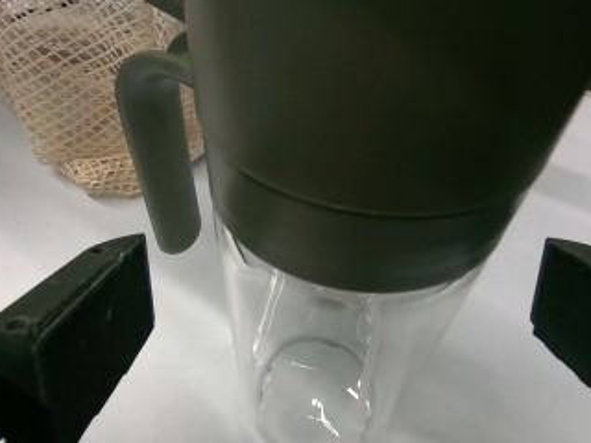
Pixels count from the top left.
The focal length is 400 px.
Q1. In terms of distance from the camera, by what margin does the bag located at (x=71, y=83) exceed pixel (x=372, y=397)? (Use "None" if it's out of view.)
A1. ~5.3 cm

